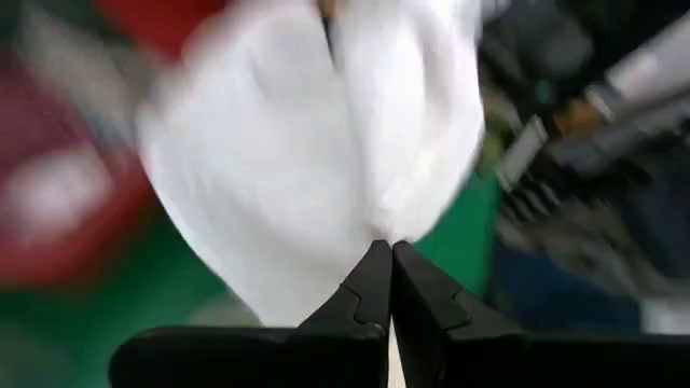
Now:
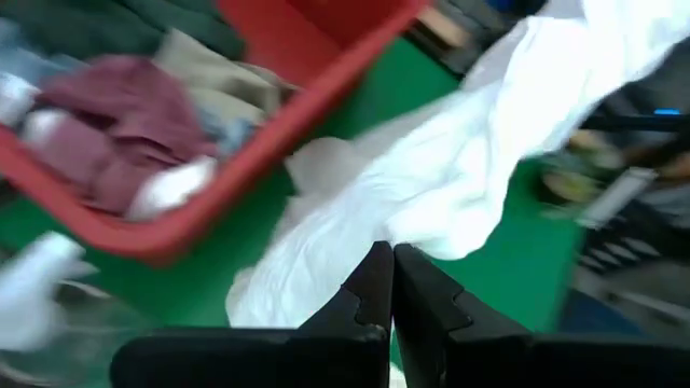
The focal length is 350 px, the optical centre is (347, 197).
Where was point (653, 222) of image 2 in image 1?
[556, 171]
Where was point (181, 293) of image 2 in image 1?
[99, 317]
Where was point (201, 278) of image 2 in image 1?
[120, 297]
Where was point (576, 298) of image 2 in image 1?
[503, 249]
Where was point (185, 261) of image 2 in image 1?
[99, 282]
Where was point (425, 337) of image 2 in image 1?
on the gripper
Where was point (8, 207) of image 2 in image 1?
out of view
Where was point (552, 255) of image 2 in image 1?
[475, 214]
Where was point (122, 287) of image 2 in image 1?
[22, 324]
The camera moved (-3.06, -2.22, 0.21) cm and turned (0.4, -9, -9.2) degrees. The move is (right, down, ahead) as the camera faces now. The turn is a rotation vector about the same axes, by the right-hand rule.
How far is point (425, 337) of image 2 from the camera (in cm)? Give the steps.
Same point in image 1: it moves with the camera, so can't triangulate
Depth ≈ 6.7 cm
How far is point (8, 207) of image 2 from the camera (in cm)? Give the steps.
Same point in image 1: out of view, so can't triangulate
Depth ≈ 41.8 cm
